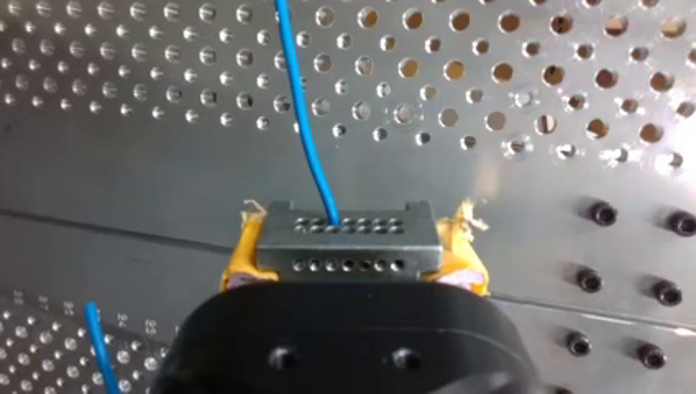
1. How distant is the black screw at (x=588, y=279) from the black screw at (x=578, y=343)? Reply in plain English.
Somewhere around 1.2 in.
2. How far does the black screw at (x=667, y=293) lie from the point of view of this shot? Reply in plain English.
Maybe 8.2 in.
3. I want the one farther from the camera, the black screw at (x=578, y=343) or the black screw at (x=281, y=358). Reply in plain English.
I think the black screw at (x=578, y=343).
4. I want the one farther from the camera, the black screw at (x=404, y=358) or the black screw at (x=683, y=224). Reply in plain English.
The black screw at (x=683, y=224) is farther.
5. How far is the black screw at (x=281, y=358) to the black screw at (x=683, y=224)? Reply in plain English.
Looks like 7.7 in.
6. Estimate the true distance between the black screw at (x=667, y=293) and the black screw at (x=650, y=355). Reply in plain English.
Somewhere around 1.1 in.
